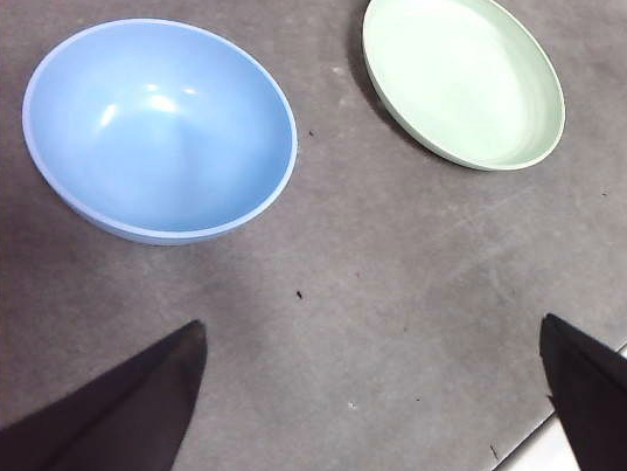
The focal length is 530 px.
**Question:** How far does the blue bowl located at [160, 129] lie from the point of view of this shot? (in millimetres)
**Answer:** Somewhere near 328 millimetres.

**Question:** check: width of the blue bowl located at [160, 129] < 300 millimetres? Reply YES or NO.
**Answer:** YES.

